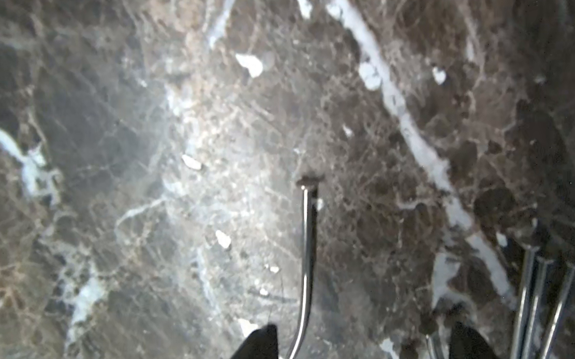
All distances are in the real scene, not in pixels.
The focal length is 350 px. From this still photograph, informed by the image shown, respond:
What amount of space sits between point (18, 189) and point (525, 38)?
166mm

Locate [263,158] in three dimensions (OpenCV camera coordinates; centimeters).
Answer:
(-0.7, -0.7, 11.4)

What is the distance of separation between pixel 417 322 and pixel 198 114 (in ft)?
0.319

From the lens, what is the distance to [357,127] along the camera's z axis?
0.105 m

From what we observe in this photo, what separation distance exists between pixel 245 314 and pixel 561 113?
12.1 centimetres

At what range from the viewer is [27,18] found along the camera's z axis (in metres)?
0.117

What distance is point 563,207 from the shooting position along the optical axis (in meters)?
0.098

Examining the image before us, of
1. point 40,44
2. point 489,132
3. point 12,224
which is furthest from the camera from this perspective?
point 12,224

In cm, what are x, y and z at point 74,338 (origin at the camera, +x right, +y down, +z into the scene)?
(-7.3, 5.1, 14.8)

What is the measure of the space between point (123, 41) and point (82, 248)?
2.64 inches

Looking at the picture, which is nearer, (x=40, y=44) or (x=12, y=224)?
(x=40, y=44)

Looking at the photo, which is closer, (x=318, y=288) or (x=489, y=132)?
(x=489, y=132)

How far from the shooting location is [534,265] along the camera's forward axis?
10.2cm

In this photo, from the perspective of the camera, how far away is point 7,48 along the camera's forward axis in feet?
0.396

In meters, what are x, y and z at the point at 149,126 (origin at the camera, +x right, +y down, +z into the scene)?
(-0.041, -0.016, 0.119)

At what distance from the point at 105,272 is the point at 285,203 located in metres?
0.067

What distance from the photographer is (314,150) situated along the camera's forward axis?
4.32 inches

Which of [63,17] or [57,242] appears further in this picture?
[57,242]

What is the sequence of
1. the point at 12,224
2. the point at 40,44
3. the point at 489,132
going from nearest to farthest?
the point at 489,132, the point at 40,44, the point at 12,224

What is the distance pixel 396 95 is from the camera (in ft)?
0.326

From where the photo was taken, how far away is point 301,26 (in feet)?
0.328

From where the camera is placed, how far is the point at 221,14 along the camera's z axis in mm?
104

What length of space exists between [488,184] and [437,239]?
0.023m
